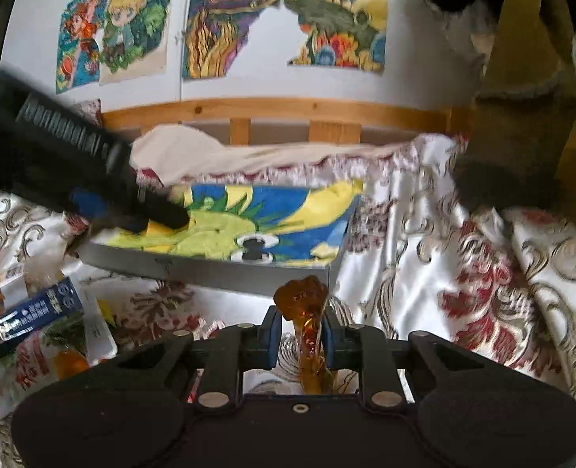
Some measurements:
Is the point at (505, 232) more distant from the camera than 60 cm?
No.
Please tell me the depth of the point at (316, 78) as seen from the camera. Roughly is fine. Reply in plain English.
It's roughly 66 cm from the lens.
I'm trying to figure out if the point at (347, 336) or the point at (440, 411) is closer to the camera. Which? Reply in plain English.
Going with the point at (440, 411).
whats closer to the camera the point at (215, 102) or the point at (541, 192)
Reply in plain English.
The closer one is the point at (541, 192).
